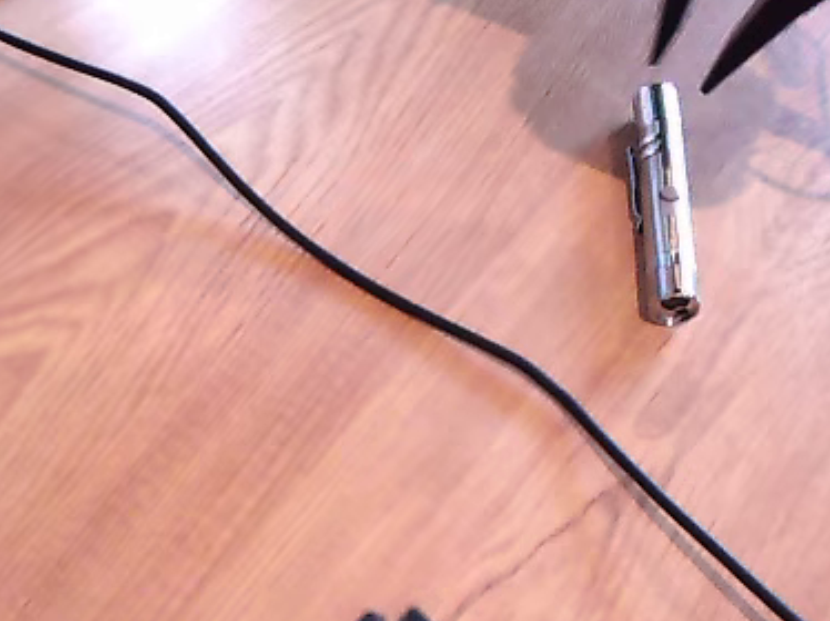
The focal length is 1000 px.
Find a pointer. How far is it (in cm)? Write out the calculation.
Pixel: (658, 231)
Edges: (631, 207), (691, 202)
Apparent size = √((691 - 631)² + (207 - 202)²) = 60 px
Real size ≈ 2.2 cm
Depth = focal length · real size / apparent size = 1000 · 2.2 / 60 = 36.7 cm
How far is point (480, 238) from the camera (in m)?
0.37
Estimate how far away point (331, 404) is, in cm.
32.2
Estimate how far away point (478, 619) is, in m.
0.28
